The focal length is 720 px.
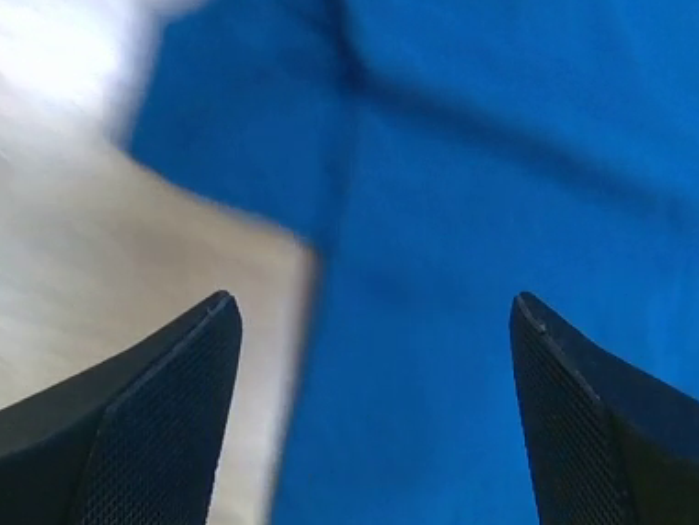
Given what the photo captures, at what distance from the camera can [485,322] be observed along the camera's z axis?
238 millimetres

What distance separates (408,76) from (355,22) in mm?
23

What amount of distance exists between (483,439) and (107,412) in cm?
17.8

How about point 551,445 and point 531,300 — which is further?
point 531,300

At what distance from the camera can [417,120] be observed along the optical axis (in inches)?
8.77

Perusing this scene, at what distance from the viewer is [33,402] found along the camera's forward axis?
0.307 feet

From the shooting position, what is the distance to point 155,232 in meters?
0.210

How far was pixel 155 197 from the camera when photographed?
8.19 inches

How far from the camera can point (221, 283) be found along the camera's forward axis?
217 millimetres

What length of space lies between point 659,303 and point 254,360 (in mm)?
145

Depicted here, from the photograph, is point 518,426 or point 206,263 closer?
point 206,263

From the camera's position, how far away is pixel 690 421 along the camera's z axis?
0.260 feet

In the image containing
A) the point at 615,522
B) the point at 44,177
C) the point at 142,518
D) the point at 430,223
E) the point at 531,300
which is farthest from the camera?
the point at 430,223

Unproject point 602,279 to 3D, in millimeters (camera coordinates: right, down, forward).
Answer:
(89, 6, 247)

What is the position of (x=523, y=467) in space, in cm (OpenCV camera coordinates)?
(6.1, 7.1, 25.2)

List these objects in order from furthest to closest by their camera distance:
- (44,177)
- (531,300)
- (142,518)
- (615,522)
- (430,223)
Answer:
(430,223) > (44,177) > (531,300) > (142,518) > (615,522)

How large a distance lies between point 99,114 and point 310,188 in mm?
63

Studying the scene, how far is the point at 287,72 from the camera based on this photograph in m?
0.211

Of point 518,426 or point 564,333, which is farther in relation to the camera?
point 518,426

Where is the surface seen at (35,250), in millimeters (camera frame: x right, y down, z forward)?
(-86, -4, 202)

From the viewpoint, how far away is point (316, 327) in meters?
0.227

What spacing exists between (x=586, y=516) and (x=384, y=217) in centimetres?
14.6

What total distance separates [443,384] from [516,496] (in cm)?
5.3
